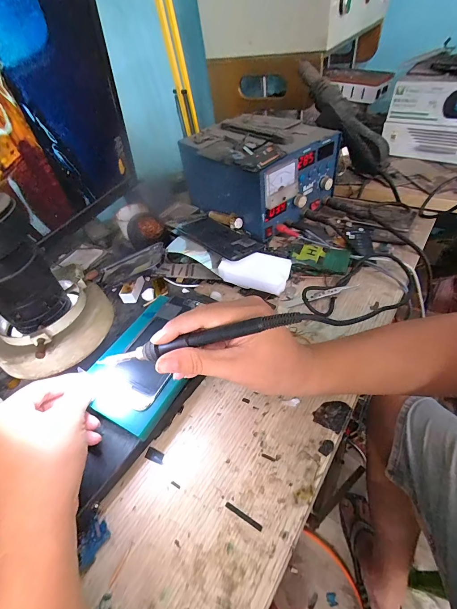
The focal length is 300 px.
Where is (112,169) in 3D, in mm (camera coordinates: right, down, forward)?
(-210, -245, 551)

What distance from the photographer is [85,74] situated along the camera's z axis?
0.45 m

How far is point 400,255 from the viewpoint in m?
0.47

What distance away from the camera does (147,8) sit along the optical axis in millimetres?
643

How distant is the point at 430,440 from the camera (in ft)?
1.67

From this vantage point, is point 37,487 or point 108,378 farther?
point 108,378

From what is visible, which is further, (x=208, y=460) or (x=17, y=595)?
(x=208, y=460)

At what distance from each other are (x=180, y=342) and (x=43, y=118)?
0.38m

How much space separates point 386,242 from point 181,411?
404 mm

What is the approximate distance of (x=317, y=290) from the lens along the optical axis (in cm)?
41.6

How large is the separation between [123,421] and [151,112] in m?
0.74

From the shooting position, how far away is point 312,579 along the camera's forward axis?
0.78 m

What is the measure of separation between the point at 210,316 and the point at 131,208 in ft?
1.47

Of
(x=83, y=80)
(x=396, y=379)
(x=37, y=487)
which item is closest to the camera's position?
(x=37, y=487)

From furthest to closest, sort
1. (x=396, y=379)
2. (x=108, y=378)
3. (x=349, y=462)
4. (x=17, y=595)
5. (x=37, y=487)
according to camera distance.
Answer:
(x=349, y=462), (x=108, y=378), (x=396, y=379), (x=37, y=487), (x=17, y=595)

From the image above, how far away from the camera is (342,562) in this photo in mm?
788

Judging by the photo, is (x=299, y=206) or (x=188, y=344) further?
(x=299, y=206)

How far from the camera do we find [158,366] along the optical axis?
26.2cm

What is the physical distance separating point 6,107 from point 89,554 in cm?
49.6

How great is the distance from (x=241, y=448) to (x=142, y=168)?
0.72 metres

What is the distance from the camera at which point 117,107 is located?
527 mm

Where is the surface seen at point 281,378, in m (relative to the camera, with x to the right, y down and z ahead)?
(0.047, 0.065, 0.271)

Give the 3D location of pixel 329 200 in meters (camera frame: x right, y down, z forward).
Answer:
(0.184, -0.189, 0.555)
